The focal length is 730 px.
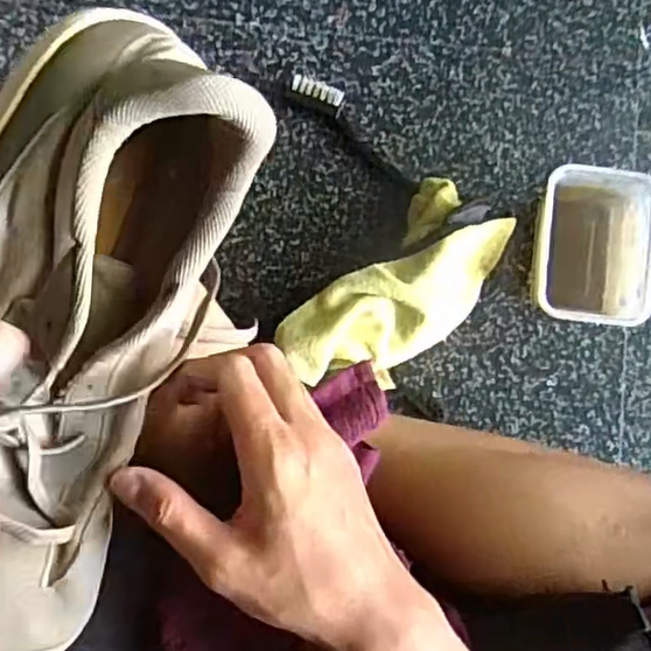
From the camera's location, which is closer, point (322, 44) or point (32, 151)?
point (32, 151)

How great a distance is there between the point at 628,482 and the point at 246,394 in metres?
0.26

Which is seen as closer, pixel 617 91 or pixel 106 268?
pixel 106 268

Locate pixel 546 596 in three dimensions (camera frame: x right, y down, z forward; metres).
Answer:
(0.123, 0.151, 0.402)

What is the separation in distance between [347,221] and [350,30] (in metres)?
0.15

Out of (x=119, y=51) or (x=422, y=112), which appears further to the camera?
(x=422, y=112)

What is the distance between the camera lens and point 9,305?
0.960ft

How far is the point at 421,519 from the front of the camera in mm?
451

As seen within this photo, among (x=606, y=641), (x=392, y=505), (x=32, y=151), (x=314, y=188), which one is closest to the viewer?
(x=32, y=151)

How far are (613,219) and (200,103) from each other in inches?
14.93

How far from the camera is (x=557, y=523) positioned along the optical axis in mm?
415

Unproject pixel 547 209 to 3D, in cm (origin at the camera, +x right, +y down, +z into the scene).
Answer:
(15.5, -8.1, 50.5)

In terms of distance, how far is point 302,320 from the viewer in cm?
48.0

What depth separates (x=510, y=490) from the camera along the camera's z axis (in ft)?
1.41

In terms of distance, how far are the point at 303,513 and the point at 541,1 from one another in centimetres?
45.2

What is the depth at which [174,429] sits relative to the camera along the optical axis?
0.38 meters

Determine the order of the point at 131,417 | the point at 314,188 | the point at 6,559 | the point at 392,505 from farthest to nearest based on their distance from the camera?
the point at 314,188, the point at 392,505, the point at 131,417, the point at 6,559

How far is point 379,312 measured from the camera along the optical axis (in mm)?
487

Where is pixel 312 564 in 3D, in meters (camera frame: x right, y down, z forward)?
(-0.006, 0.103, 0.314)

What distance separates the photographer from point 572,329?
0.55m

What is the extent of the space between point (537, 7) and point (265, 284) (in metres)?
0.30

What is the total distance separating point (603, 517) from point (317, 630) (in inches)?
7.64

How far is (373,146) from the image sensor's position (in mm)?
549
